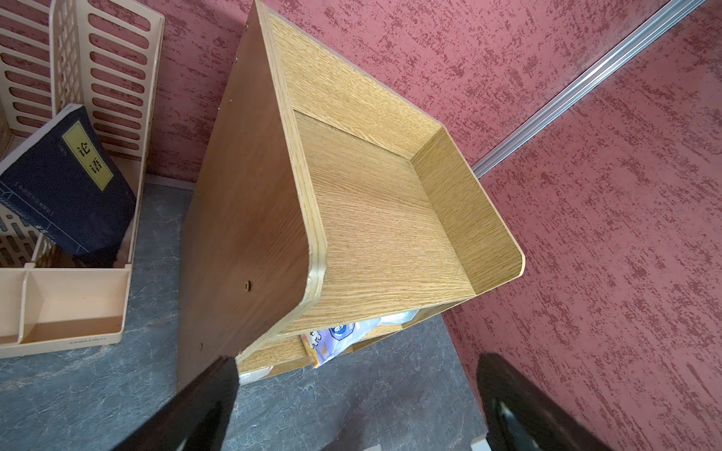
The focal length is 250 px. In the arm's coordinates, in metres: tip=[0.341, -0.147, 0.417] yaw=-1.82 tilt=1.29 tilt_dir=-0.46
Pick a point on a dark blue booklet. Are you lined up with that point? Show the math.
Dark blue booklet: at (64, 185)
Where the gripper would land if lowered straight down: (176, 446)
Error right in the picture: about -0.232 m
Error up in the picture: about 0.210 m
Picture right, in the arm's axes = (cos(yaw), sin(yaw)) = (cos(-1.82), sin(-1.82)) = (-0.247, -0.969)
Picture up, in the arm's axes = (-sin(yaw), cos(yaw)) = (0.969, -0.247)
Move = error right * picture right + error up * picture up = -0.232 * (-0.247, -0.969) + 0.210 * (0.969, -0.247) = (0.261, 0.173) m
New position = tip + move = (0.341, -0.147) + (0.261, 0.173) = (0.602, 0.026) m
Length of the move = sqrt(0.261^2 + 0.173^2) = 0.313 m
Lined up (within 0.02 m)? 0.313 >= 0.02, so no
